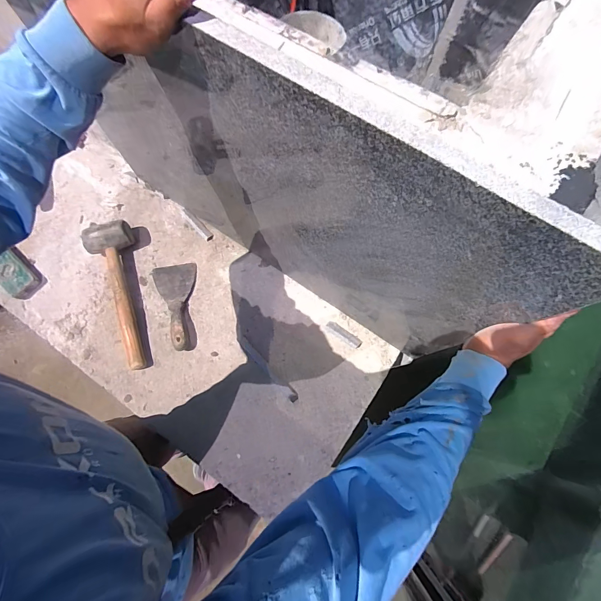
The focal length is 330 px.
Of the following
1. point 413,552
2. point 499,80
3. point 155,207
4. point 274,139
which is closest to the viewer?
point 413,552

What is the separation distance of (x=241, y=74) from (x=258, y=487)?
662 mm

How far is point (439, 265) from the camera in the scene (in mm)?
356

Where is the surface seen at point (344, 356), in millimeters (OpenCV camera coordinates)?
(96, 120, 714)

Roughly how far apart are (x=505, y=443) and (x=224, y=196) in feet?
3.375

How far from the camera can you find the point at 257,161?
40.4 cm

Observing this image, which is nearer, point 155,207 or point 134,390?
point 134,390

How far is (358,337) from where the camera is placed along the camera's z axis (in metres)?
0.723

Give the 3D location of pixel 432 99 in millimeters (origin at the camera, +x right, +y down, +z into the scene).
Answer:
(158, -240, 397)

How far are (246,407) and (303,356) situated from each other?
0.158 meters

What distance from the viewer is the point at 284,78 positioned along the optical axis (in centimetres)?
26.8

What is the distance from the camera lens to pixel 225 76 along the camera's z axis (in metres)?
0.311

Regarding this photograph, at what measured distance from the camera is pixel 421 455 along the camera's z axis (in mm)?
323

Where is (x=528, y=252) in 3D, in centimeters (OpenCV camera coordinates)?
(18.4, -3.8, 26.7)

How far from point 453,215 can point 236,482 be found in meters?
0.618

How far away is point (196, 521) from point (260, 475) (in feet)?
0.433

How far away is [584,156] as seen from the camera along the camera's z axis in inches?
14.69

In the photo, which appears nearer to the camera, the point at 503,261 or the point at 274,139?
the point at 503,261

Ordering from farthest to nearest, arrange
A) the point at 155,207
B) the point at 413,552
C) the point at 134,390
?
the point at 155,207 > the point at 134,390 > the point at 413,552

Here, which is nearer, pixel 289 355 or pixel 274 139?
pixel 274 139

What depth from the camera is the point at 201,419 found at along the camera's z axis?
0.679 meters

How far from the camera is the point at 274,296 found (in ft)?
2.457

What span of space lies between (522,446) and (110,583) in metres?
1.051
